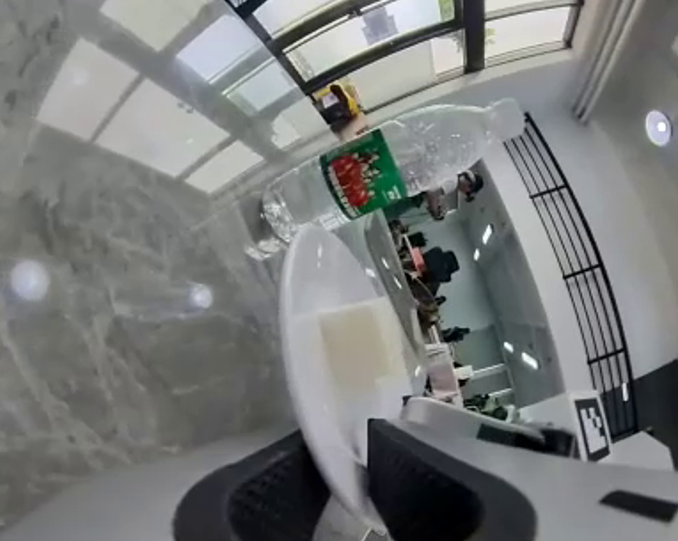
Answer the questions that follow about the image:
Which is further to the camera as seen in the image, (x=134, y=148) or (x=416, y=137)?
(x=416, y=137)

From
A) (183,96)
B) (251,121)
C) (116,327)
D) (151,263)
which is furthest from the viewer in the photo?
(251,121)

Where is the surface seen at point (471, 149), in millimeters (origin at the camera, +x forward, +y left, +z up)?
(189, -103, 96)

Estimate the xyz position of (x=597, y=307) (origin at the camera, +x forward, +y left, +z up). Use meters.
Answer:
(2.733, -3.497, -0.462)

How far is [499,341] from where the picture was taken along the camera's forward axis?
159.00 inches

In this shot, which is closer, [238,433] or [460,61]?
[238,433]

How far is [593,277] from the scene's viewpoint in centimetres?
281.9

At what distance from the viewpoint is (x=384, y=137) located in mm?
193

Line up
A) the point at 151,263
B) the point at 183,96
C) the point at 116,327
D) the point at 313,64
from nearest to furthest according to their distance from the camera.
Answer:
the point at 116,327 < the point at 151,263 < the point at 183,96 < the point at 313,64

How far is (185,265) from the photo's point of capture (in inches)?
5.67

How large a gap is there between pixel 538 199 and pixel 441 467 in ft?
14.612

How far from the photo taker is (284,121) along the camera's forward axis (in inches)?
14.58

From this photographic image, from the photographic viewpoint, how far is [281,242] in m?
0.253

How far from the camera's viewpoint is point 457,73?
10.629 ft

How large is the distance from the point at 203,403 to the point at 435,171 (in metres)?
0.221

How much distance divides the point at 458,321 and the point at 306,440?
4.834 m

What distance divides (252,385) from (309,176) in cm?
16.4

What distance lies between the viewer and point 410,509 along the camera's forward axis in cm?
6.5

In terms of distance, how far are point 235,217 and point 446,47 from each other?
4.299m

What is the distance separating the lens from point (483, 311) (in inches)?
166.69

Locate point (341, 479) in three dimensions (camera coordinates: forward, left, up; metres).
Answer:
(0.079, 0.000, -0.073)

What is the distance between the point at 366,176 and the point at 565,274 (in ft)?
13.587

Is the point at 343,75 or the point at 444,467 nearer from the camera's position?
the point at 444,467
